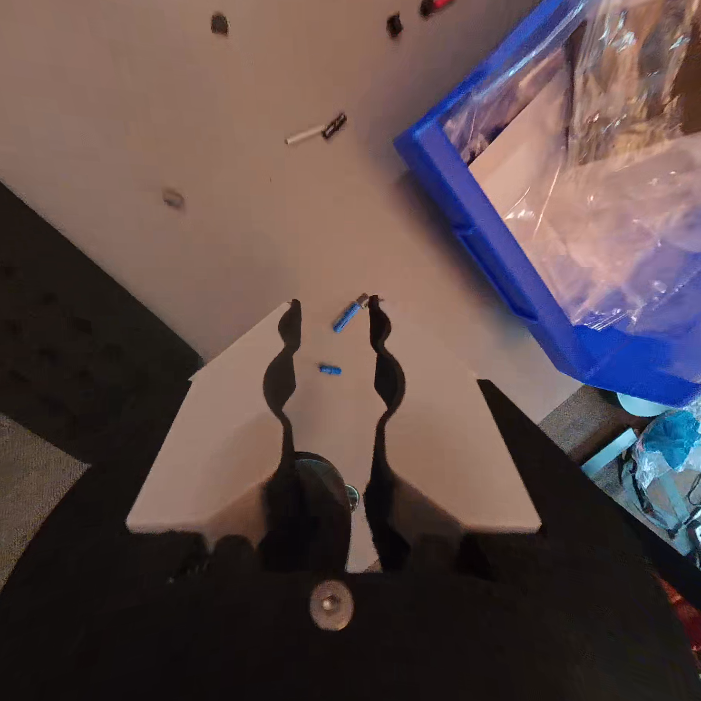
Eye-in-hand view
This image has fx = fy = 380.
- The spot at pixel [696, 179] and the spot at pixel [364, 348]: distance, in inches?
= 8.9
- Tell me how far into the scene the spot at pixel [696, 179] sits, measured from the camera. Measure in inches.
= 9.3
- I'd like to know which is nearer the camera: the spot at pixel [69, 48] or the spot at pixel [616, 180].
= spot at pixel [69, 48]
